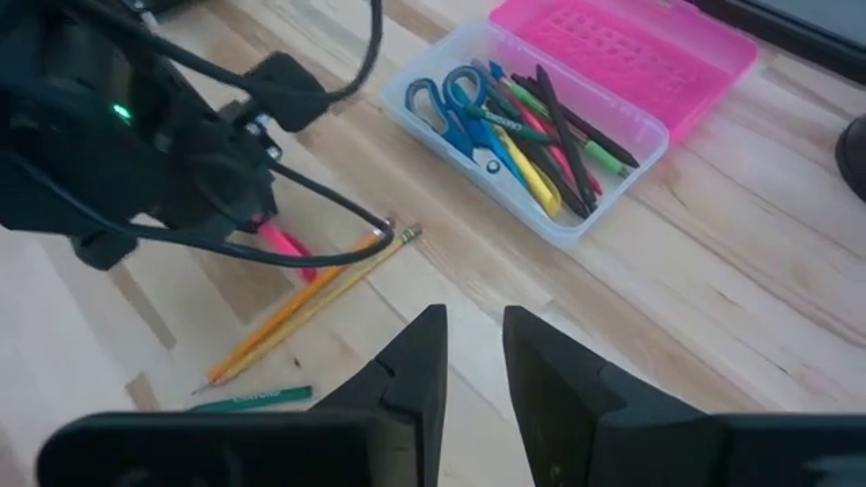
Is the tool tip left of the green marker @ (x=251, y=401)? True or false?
False.
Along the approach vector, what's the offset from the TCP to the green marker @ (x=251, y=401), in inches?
Looks like 5.8 inches.
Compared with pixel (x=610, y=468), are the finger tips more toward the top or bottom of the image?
The finger tips are closer to the top edge than pixel (x=610, y=468).
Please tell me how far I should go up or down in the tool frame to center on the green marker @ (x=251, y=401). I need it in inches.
Approximately 5.9 inches down.
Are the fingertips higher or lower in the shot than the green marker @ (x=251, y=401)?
In the shot, the fingertips appear higher than the green marker @ (x=251, y=401).
